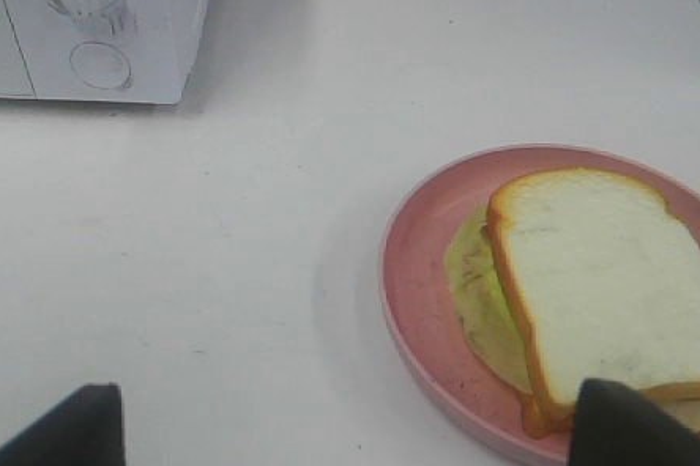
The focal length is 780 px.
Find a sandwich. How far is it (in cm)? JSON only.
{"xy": [617, 293], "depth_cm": 37.9}
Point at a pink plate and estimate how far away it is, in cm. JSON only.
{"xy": [415, 314], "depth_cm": 42.0}
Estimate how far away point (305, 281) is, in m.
0.442
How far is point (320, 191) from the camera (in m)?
0.488
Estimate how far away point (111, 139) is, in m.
0.513
